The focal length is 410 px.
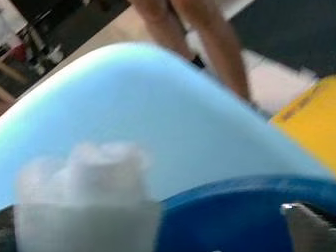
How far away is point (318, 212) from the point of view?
0.098 metres

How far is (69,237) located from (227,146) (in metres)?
0.243

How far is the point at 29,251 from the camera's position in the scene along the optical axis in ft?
0.269

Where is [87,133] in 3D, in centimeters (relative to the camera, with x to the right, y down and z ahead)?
(-6.4, 0.6, 31.9)

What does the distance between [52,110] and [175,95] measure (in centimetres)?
9.6

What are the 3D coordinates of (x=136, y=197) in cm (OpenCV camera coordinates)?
(-0.7, 1.6, 9.0)

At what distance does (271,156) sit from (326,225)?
0.228m

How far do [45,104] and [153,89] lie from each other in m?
0.085

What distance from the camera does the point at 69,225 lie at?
0.274 feet

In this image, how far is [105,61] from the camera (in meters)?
0.310

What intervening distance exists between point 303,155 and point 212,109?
0.079 m

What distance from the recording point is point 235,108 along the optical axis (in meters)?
0.313

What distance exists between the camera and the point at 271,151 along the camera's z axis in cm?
31.4

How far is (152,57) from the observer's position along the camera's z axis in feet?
1.014

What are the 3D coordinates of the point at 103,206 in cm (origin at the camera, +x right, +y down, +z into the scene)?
(-1.4, 1.7, 8.6)

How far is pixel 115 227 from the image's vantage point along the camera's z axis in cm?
8.8

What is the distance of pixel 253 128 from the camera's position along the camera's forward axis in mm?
314
